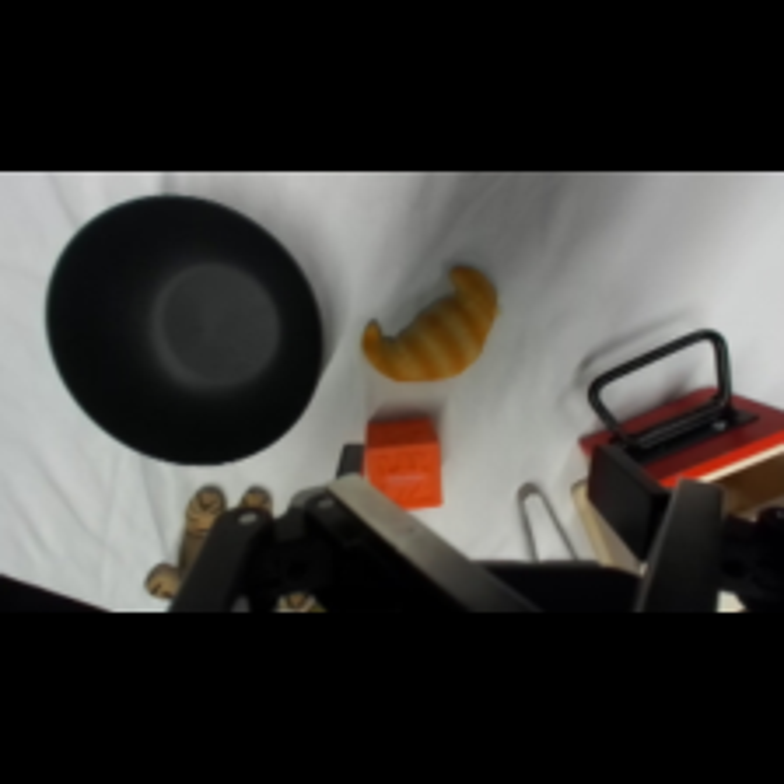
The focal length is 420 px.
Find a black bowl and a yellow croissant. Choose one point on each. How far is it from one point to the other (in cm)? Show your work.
Black bowl: at (180, 327), depth ≈ 32.2 cm
Yellow croissant: at (449, 337), depth ≈ 31.5 cm
Gap in the image plane ≈ 20.4 cm
Depth gap = 32.2 - 31.5 = 0.7 cm
Straight-line distance = √(gap in the image plane² + depth gap²) = √(20.4² + 0.7²) = 20.4 cm
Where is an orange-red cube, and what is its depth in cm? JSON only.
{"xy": [400, 460], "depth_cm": 32.2}
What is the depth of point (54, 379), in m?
0.337
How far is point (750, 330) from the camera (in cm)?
35.2
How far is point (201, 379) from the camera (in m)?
0.334
